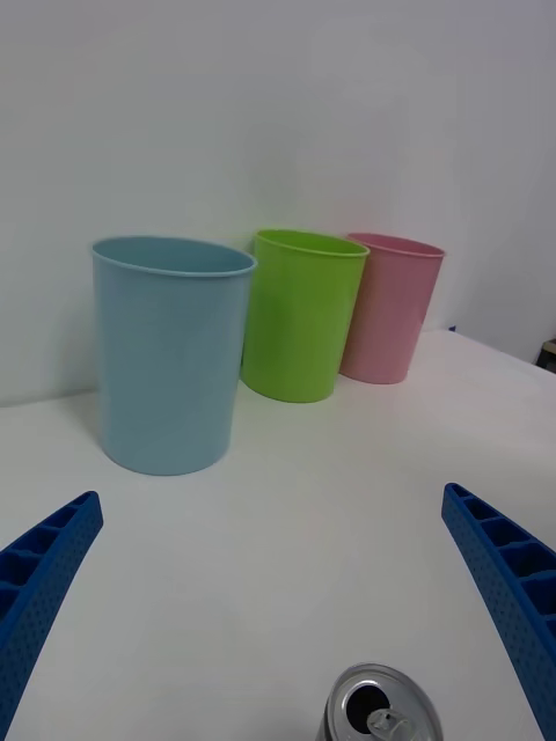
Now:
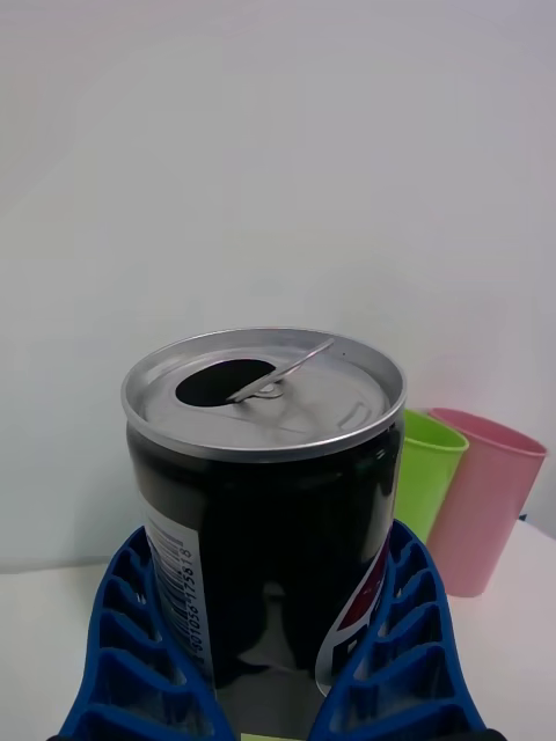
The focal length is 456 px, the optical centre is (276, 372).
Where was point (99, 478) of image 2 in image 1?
[63, 322]
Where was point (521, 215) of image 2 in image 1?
[416, 26]
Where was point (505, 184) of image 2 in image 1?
out of view
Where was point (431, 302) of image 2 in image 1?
[334, 130]
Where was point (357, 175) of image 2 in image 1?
[238, 2]
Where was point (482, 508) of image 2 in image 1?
[392, 308]
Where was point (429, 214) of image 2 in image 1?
[319, 37]
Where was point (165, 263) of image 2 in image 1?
[71, 118]
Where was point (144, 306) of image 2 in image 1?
[62, 162]
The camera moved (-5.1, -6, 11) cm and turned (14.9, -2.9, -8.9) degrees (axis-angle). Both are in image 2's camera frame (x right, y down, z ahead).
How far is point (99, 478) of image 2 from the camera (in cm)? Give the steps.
Same point in image 1: (63, 322)
Lens distortion: small
With the camera's turn undone = (63, 322) rotated by (-14.9, 2.9, 8.9) degrees = (92, 411)
Disparity in y = 411 - 478 = -67 px
Pixels from centre = 411 - 372 = 39 px
Depth = (focal length × move down - pixels from centre × move ahead) / disparity = (456 × (-6) - 39 × 11) / (-67) = (-2736 - 429) / (-67) = -3165 / (-67) = 47.2 cm
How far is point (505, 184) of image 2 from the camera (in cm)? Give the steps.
Same point in image 1: out of view, so can't triangulate
Depth ≈ 63.6 cm
